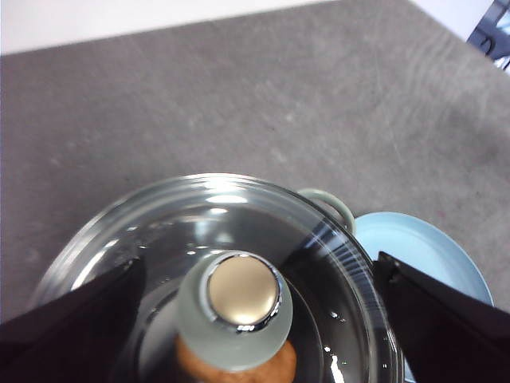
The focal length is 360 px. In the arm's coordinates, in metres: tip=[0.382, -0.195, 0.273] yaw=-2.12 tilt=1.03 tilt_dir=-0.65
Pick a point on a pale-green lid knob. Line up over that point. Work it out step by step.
Pale-green lid knob: at (235, 307)
Where the gripper would land: (238, 329)
Gap right in the image ≈ -0.002 m
Gap up in the image ≈ 0.011 m
Image right, in the arm's axes = (cos(yaw), sin(yaw)) = (cos(-2.12), sin(-2.12)) = (-0.522, -0.853)
Image up, in the arm's axes = (-sin(yaw), cos(yaw)) = (0.853, -0.522)
Move = gap right · image right + gap up · image up = -0.002 · (-0.522, -0.853) + 0.011 · (0.853, -0.522) = (0.010, -0.004) m
Goal = tip + move = (0.382, -0.195) + (0.010, -0.004) = (0.392, -0.199) m
Length of the move = √(0.010² + (-0.004)²) = 0.011 m
Already lined up (within 0.02 m)? 0.011 < 0.02, so yes
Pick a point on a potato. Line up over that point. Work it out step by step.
Potato: at (274, 368)
Where the gripper would land: (238, 329)
Gap right in the image ≈ 0.035 m
Gap up in the image ≈ 0.002 m
Image right, in the arm's axes = (cos(yaw), sin(yaw)) = (cos(-2.12), sin(-2.12)) = (-0.522, -0.853)
Image up, in the arm's axes = (-sin(yaw), cos(yaw)) = (0.853, -0.522)
Move = gap right · image right + gap up · image up = 0.035 · (-0.522, -0.853) + 0.002 · (0.853, -0.522) = (-0.017, -0.031) m
Goal = tip + move = (0.382, -0.195) + (-0.017, -0.031) = (0.365, -0.226) m
Length of the move = √((-0.017)² + (-0.031)²) = 0.035 m
Already lined up (within 0.02 m)? 0.035 ≥ 0.02, so no
